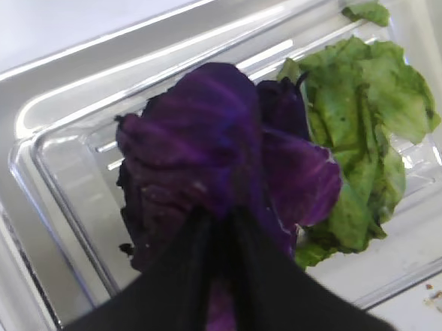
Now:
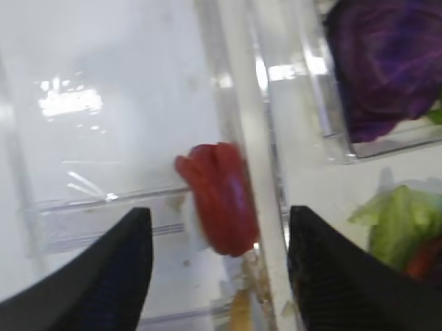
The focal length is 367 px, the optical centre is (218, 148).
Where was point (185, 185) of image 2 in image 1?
out of view
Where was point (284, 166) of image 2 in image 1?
out of view
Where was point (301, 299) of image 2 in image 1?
on the gripper
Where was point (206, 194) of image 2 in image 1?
out of view
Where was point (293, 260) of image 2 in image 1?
on the gripper
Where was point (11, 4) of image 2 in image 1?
out of view
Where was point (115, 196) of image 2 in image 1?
out of view
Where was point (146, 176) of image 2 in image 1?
out of view
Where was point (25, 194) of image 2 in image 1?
out of view
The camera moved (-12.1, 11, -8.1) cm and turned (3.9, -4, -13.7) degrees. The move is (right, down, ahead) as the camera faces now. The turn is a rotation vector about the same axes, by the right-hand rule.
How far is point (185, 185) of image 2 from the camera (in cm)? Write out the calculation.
Same point in image 1: out of view, so can't triangulate
Depth ≈ 28.9 cm
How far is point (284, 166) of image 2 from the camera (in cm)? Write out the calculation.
Same point in image 1: out of view, so can't triangulate
Depth ≈ 28.6 cm
